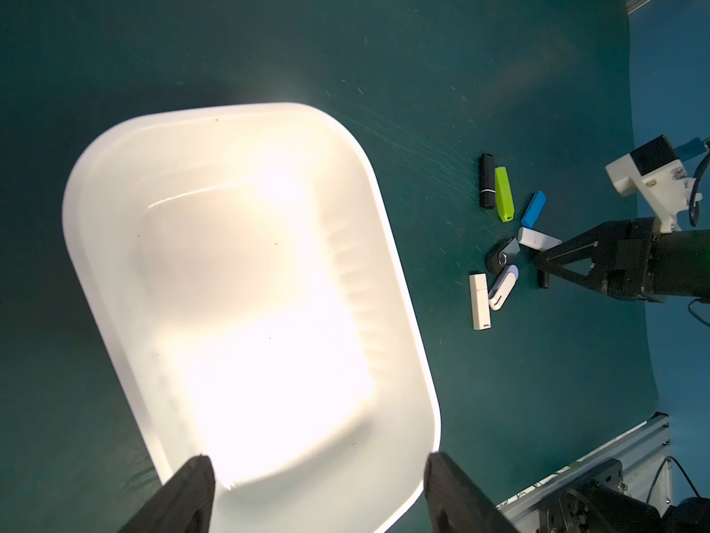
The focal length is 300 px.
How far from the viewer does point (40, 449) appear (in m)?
0.141

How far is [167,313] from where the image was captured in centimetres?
17.5

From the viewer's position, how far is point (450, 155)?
12.92 inches

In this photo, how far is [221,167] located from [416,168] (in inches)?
7.38

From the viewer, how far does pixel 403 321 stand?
201 millimetres

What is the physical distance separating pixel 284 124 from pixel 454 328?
0.807 feet

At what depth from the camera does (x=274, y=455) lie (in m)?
0.207

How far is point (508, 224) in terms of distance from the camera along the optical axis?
1.233ft

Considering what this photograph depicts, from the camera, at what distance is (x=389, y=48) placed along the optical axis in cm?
29.2

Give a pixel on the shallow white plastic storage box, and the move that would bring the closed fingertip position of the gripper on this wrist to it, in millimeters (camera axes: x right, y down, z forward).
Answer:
(70, 222), offset (-103, -71, 15)

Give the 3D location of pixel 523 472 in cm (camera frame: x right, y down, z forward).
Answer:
(19.8, 23.0, 36.9)

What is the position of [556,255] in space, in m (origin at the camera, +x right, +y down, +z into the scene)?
(0.227, -0.010, 0.369)

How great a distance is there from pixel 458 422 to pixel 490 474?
79 millimetres

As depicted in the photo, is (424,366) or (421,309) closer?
(424,366)

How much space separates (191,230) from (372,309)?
5.36 inches

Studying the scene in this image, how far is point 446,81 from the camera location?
33.1 centimetres

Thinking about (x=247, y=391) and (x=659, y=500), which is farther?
(x=659, y=500)

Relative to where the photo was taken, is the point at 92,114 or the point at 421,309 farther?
the point at 421,309
